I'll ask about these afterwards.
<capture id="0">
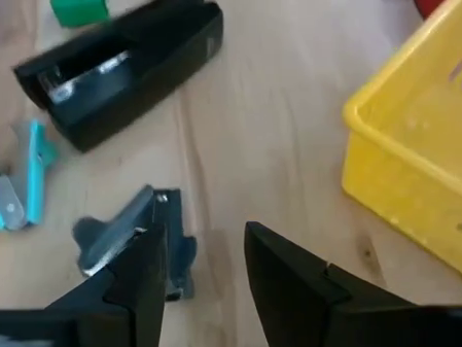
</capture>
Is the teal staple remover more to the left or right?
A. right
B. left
B
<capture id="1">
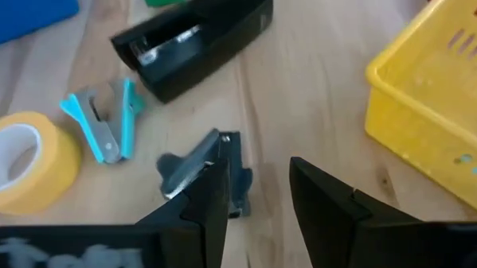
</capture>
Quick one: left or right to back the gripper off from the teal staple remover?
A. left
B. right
B
